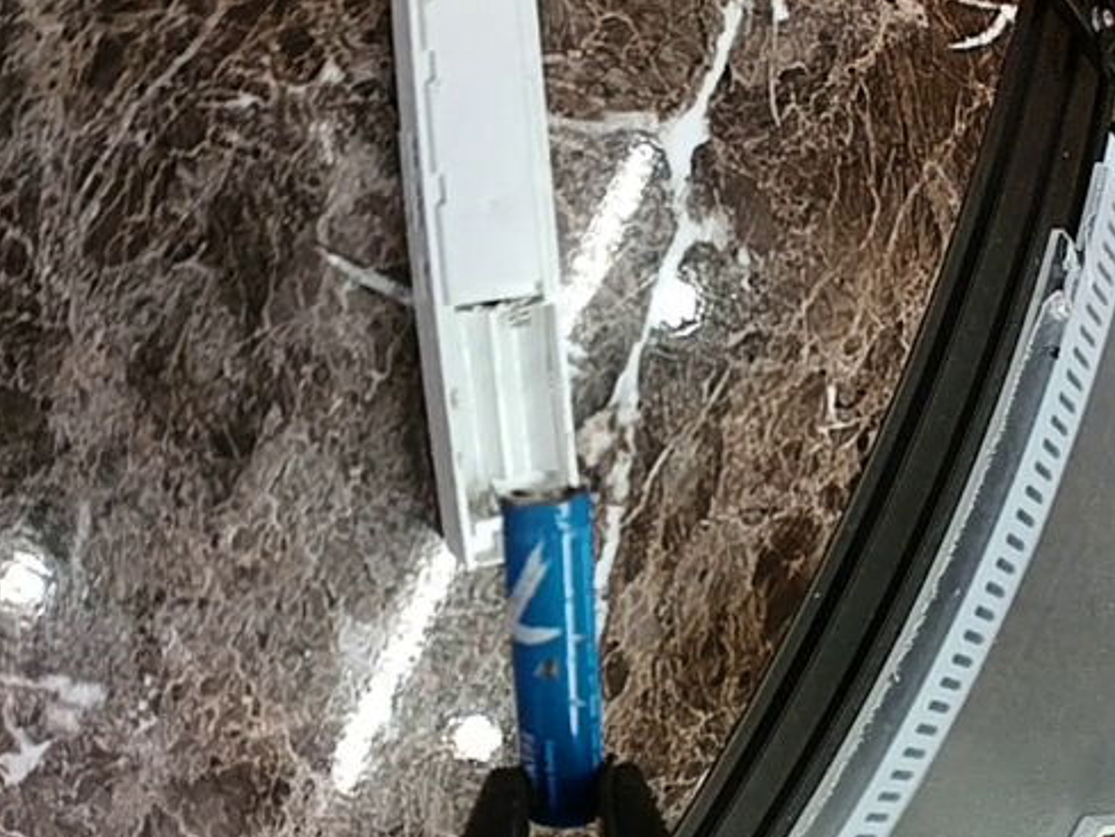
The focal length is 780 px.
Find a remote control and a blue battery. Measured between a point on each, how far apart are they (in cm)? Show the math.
Remote control: at (484, 220), depth ≈ 16.2 cm
Blue battery: at (550, 642), depth ≈ 8.4 cm
Difference across the image ≈ 6.4 cm
Depth difference = 16.2 - 8.4 = 7.8 cm
Distance = √(difference across the image² + depth difference²) = √(6.4² + 7.8²) = 10.1 cm
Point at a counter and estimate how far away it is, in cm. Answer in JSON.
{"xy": [135, 518], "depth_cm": 16.1}
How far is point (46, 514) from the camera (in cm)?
15.3
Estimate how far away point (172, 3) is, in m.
0.149
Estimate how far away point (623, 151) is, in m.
0.198
